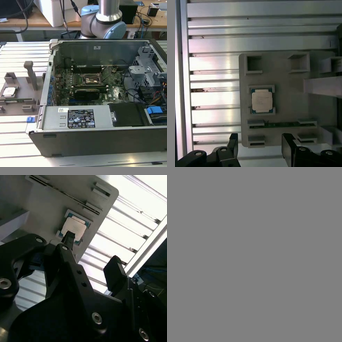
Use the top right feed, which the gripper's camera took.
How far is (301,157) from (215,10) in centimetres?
32.2

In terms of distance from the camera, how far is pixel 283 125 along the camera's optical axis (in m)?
0.299

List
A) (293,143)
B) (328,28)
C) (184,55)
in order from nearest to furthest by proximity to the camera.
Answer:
(293,143) < (184,55) < (328,28)

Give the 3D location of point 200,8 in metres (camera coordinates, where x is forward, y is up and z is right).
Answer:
(0.301, 0.169, -0.129)

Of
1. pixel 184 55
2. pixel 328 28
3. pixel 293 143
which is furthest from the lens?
pixel 328 28

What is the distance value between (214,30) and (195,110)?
7.19 inches

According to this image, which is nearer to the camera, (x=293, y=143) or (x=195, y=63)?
(x=293, y=143)

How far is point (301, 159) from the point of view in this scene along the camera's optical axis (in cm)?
10.5

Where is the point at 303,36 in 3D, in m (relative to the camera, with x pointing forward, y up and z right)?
(0.317, 0.106, 0.101)

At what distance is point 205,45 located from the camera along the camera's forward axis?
30.3 centimetres

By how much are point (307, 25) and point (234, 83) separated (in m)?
0.211

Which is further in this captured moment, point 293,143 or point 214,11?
point 214,11

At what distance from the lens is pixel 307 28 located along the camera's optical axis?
318 millimetres

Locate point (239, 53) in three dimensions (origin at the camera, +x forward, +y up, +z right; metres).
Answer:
(0.308, 0.068, -0.043)

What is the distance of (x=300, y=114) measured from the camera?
0.311m

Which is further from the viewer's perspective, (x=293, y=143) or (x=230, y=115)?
(x=230, y=115)

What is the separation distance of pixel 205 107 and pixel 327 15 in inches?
13.71

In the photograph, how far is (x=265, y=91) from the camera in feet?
0.957

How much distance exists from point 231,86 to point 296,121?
0.543 ft

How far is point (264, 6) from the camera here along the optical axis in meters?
0.312

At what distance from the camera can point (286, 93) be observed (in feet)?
1.010

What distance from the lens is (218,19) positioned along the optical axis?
0.305 metres

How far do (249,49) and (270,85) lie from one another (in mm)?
93
